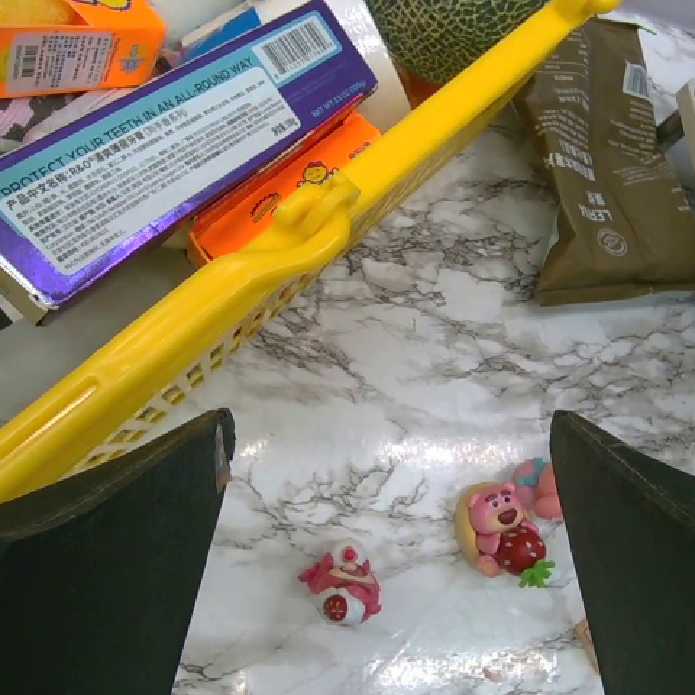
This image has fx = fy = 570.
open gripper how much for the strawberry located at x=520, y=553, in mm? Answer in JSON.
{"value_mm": 30}
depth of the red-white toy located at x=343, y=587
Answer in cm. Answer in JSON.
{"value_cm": 31.4}
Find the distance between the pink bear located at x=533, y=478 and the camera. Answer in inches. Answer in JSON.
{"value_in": 15.8}
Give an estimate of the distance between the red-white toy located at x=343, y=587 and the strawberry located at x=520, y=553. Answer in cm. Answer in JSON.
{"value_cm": 11.1}
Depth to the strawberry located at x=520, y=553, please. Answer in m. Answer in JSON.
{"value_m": 0.350}
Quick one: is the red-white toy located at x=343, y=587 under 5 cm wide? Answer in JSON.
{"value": true}
